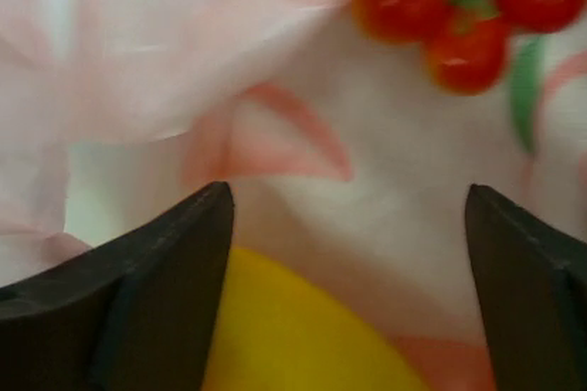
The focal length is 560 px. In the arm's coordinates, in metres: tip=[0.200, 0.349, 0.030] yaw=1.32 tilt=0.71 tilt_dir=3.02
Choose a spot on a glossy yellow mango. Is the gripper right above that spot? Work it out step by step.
Glossy yellow mango: pixel (311, 381)
Spot straight below the gripper: (357, 172)
Offset right in the image ≈ -0.002 m
Offset up in the image ≈ -0.031 m
Image right, in the arm's axes = (cos(yaw), sin(yaw)) = (cos(1.32), sin(1.32)) = (0.248, 0.969)
Image up, in the arm's axes = (-sin(yaw), cos(yaw)) = (-0.969, 0.248)
Move = offset right * image right + offset up * image up = -0.002 * (0.248, 0.969) + (-0.031) * (-0.969, 0.248) = (0.030, -0.010) m
Goal = tip + move = (0.200, 0.349) + (0.030, -0.010) = (0.230, 0.339) m
Length of the move = sqrt(0.030^2 + (-0.010)^2) = 0.032 m
Lined up (within 0.02 m)? 0.032 >= 0.02, so no
